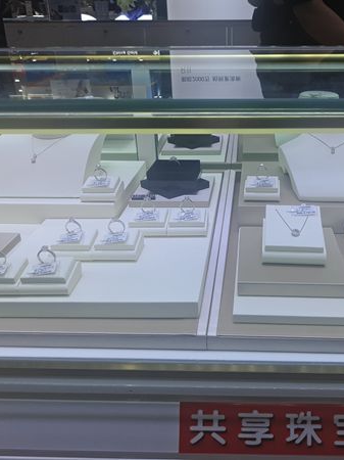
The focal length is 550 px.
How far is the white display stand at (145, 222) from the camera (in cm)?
68.7
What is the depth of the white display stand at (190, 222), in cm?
73.9
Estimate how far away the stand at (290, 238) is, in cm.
61.2
